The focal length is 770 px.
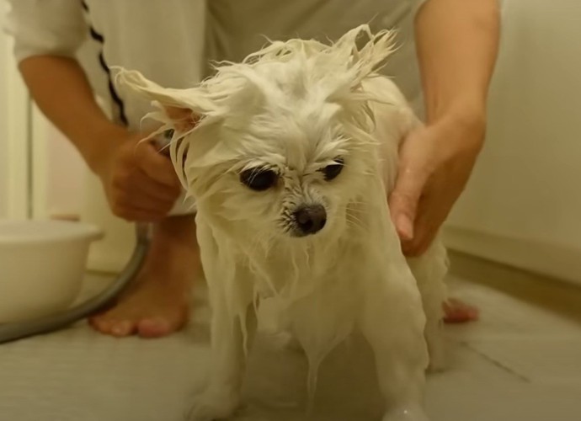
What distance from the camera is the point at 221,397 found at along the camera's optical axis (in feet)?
1.92

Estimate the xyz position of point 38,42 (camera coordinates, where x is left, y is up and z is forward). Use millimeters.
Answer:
(305, 203, 926)

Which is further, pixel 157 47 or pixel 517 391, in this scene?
pixel 157 47

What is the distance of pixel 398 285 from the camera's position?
532 mm

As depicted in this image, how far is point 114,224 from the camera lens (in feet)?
3.78

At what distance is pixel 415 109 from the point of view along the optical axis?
860 mm

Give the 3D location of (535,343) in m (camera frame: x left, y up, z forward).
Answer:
(-0.27, -0.15, 0.84)

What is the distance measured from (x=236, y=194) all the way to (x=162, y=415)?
0.23 metres

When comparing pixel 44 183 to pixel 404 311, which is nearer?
pixel 404 311

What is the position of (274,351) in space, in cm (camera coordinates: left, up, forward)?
(2, -14, 77)

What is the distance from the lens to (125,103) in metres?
0.90

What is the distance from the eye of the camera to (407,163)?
0.59 metres

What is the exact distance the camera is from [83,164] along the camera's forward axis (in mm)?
1251

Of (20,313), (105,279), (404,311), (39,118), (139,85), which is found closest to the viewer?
(139,85)

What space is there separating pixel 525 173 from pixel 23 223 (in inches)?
26.0

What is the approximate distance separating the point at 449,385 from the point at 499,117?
50 cm

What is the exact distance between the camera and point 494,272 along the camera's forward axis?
118 cm

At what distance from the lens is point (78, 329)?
84 cm

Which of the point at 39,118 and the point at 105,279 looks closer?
the point at 105,279

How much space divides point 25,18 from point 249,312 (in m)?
0.55

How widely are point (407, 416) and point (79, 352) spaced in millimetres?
362

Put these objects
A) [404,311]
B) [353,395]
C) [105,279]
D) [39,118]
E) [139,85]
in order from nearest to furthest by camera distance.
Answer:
[139,85] → [404,311] → [353,395] → [105,279] → [39,118]

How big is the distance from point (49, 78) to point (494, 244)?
0.67m
